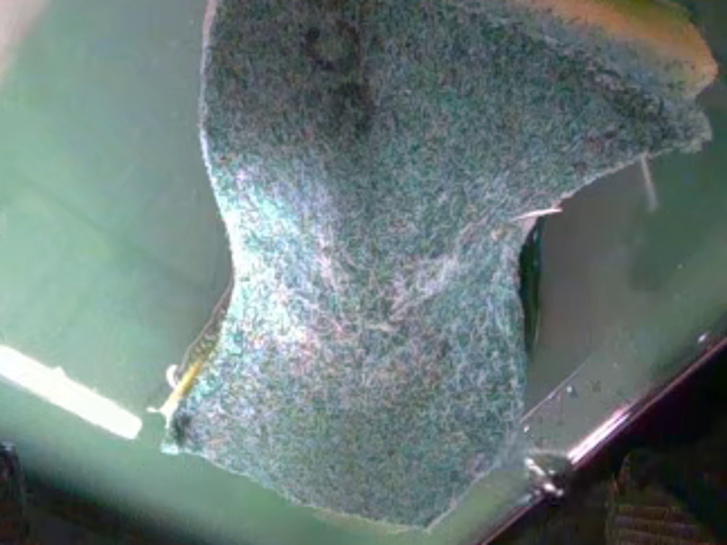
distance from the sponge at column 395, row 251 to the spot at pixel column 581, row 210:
0.050m
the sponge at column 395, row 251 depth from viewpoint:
0.109m
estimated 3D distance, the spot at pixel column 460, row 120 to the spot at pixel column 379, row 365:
0.047m
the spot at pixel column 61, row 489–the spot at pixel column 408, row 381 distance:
0.138m
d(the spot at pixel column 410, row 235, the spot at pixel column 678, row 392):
0.091m
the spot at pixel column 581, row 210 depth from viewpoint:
0.141m
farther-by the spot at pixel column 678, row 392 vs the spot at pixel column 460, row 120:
0.070m
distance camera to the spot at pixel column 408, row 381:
0.128m
